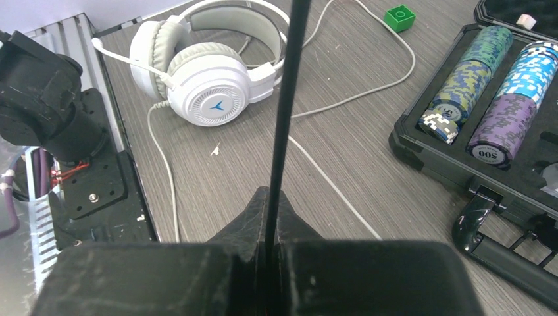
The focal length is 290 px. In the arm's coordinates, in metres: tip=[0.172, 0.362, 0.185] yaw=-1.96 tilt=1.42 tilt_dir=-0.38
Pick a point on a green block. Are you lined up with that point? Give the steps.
Green block: at (400, 16)
Going straight down, the gripper lands at: (284, 263)
Offset right in the picture: about 0.183 m
Offset up in the picture: about 0.343 m
Picture right, in the arm's axes = (cos(yaw), sin(yaw)) = (cos(-1.96), sin(-1.96)) = (-0.379, -0.925)
Picture up, in the arm's axes = (-sin(yaw), cos(yaw)) = (0.925, -0.379)
Move = offset right * picture right + offset up * picture up = 0.183 * (-0.379, -0.925) + 0.343 * (0.925, -0.379) = (0.248, -0.299) m
Goal = tip + move = (0.172, 0.362) + (0.248, -0.299) = (0.420, 0.063) m
Distance to move = sqrt(0.248^2 + (-0.299)^2) = 0.388 m
Lined up (within 0.02 m)? 0.388 >= 0.02, so no
